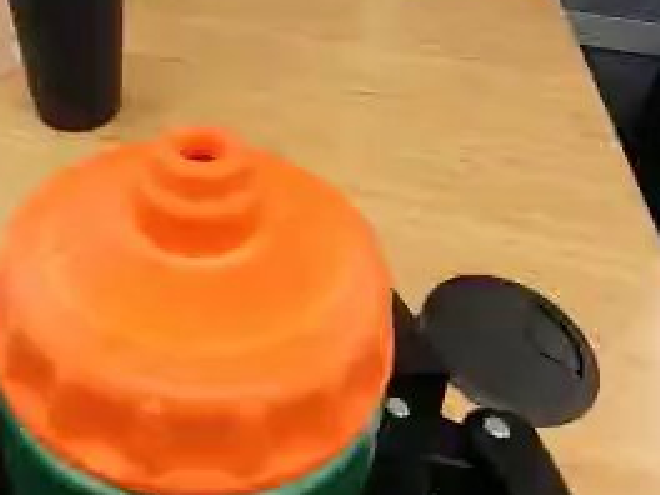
Quick one: depth of pixel (371, 1)?
Answer: 63.1 centimetres
Pixel (523, 241) vs the black cup at (63, 18): is the first one farther from the camera?
Answer: Yep
Any idea how far pixel (483, 176) is from the black cup at (63, 18)?
Answer: 31.9 centimetres
Range to pixel (611, 298)?
Answer: 42.1 centimetres
